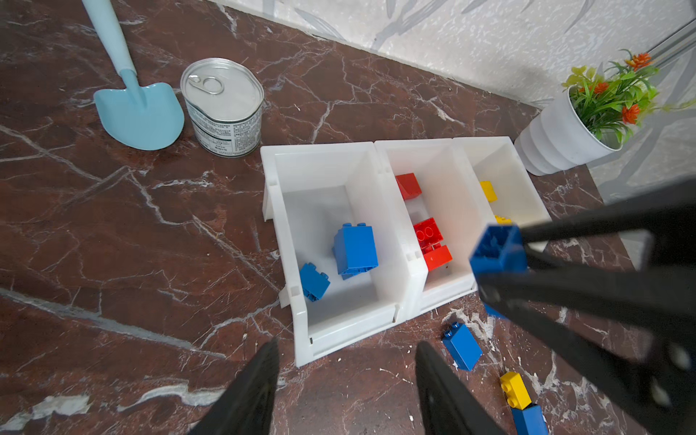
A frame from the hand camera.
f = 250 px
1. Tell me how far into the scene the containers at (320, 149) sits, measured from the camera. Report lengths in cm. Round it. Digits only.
24
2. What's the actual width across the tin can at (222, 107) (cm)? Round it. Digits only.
8
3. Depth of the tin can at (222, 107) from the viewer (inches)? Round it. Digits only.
10
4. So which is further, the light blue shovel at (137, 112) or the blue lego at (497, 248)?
light blue shovel
